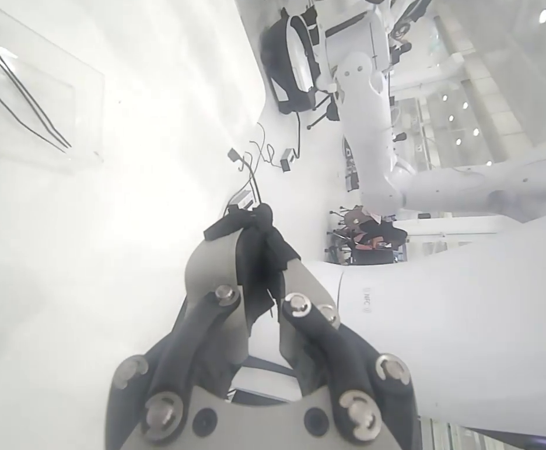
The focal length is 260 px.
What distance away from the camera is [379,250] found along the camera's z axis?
13.401 ft

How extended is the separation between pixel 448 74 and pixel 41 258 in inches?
263.59

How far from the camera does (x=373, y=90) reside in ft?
1.39

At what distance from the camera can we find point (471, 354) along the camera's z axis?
11.37 inches

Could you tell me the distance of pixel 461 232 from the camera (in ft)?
13.21

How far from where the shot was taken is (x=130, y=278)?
31.1 centimetres

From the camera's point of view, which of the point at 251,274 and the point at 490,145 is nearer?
the point at 251,274

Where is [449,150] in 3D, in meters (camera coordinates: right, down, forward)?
(3.184, -1.323, 4.853)

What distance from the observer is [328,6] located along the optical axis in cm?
37.5

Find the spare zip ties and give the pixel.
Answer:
(25, 90)

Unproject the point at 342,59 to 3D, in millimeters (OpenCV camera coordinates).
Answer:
(105, -249, 411)

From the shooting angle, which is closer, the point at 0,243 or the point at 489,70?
the point at 0,243

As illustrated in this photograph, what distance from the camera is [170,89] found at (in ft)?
1.30

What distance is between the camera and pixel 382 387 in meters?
0.07

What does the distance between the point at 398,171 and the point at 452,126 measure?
564.3cm

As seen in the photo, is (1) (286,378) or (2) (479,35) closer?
(1) (286,378)

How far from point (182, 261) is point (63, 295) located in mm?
163

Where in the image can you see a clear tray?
(77, 120)

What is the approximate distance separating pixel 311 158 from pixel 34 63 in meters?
3.49
